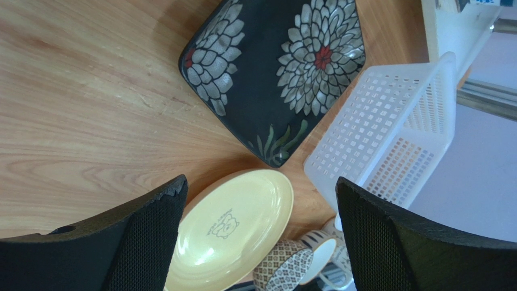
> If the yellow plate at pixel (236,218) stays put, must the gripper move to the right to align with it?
no
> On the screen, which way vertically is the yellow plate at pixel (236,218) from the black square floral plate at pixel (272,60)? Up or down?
down
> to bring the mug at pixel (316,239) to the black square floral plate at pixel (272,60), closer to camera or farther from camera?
closer
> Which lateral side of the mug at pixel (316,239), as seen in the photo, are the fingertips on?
left
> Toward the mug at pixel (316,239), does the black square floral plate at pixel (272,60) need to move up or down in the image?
down
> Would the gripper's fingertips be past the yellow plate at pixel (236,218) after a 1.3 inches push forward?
no
